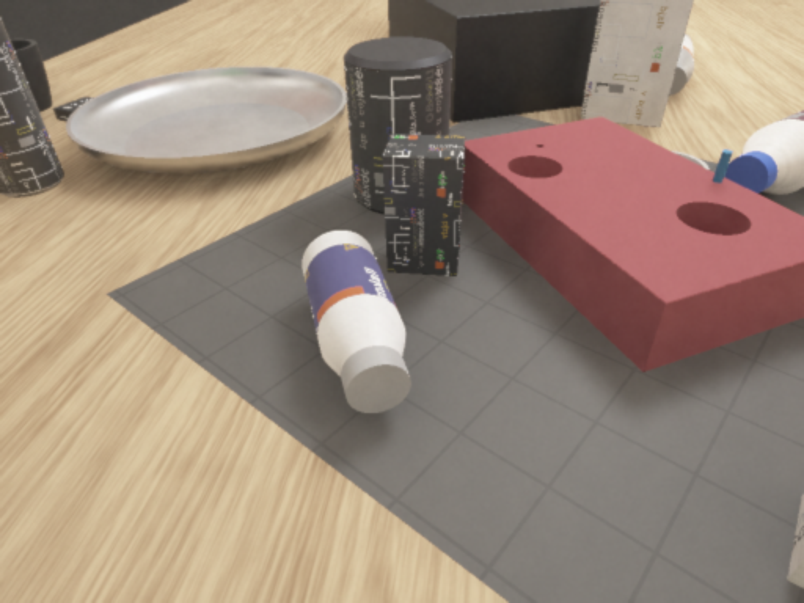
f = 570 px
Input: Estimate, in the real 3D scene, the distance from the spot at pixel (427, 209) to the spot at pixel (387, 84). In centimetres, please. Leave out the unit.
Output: 9.4
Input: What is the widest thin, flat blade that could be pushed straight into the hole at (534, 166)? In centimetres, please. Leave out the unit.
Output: 3.7
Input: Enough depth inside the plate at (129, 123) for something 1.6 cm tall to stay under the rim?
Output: Yes.
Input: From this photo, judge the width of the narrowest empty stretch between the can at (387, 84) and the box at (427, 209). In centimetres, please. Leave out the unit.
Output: 3.9
